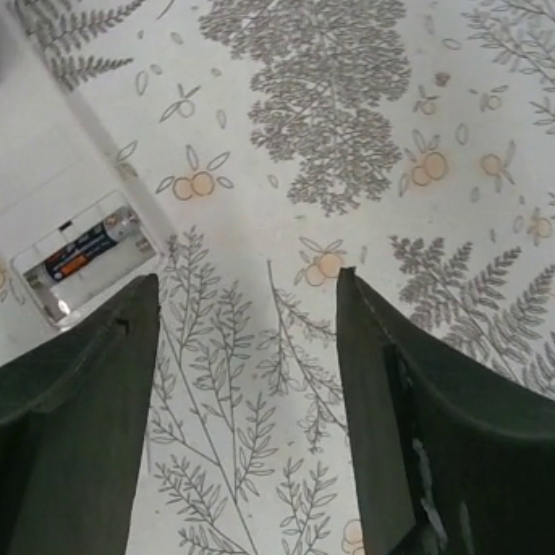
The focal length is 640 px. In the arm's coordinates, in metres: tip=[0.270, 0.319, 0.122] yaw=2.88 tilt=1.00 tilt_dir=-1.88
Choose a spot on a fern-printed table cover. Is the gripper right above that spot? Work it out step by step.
Fern-printed table cover: at (449, 54)
Going straight down, the gripper lands at: (233, 288)
Offset right in the image ≈ 0.091 m
Offset up in the image ≈ 0.098 m
Image right, in the arm's axes = (cos(yaw), sin(yaw)) = (cos(2.88), sin(2.88)) = (-0.966, 0.259)
Image up, in the arm's axes = (-sin(yaw), cos(yaw)) = (-0.259, -0.966)
Move = offset right × image right + offset up × image up = 0.091 × (-0.966, 0.259) + 0.098 × (-0.259, -0.966) = (-0.113, -0.071) m
Goal = tip + move = (0.270, 0.319) + (-0.113, -0.071) = (0.157, 0.248) m
Length of the move = √((-0.113)² + (-0.071)²) = 0.133 m
Lined up (within 0.02 m)? 0.133 ≥ 0.02, so no
